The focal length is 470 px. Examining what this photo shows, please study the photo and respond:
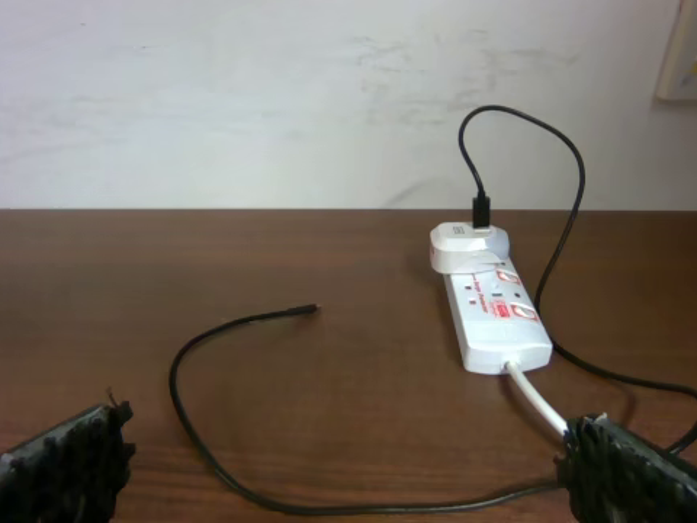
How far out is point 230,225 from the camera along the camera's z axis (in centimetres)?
58.4

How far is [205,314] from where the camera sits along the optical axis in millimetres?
423

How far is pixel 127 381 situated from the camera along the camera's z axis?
351 mm

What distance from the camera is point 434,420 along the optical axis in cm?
31.2

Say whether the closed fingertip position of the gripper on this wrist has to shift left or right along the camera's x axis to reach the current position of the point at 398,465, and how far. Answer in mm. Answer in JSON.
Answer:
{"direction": "right", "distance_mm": 30}

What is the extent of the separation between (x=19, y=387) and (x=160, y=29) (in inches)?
15.85

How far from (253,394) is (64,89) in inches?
18.69

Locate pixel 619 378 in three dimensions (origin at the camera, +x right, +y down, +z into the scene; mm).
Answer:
(195, 84, 337)

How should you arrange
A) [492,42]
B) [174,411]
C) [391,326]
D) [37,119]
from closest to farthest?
[174,411]
[391,326]
[492,42]
[37,119]

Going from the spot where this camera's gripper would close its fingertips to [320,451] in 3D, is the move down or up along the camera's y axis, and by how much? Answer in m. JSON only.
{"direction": "down", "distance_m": 0.083}

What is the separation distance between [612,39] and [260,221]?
0.449 m

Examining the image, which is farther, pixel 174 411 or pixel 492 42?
pixel 492 42

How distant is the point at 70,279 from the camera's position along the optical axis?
0.481m

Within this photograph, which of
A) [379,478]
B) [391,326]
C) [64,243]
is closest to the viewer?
[379,478]

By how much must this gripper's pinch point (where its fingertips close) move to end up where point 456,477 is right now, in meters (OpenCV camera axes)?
(0.063, 0.091, 0.180)

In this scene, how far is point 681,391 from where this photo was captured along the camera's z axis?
326 millimetres

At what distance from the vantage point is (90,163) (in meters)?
0.615

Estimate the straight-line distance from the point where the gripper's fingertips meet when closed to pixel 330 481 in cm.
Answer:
20.2

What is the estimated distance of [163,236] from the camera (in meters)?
0.564

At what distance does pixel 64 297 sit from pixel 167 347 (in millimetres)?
149

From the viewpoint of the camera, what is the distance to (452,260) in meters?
0.423

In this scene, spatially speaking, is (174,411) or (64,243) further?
(64,243)

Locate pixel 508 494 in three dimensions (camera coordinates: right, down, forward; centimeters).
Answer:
(9.0, 13.1, 26.3)

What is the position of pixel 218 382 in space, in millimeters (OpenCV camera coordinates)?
(-96, 89, 347)

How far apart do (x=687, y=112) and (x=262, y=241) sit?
51.1 centimetres

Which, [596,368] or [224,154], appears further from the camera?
[224,154]

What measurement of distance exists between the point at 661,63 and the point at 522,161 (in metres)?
0.175
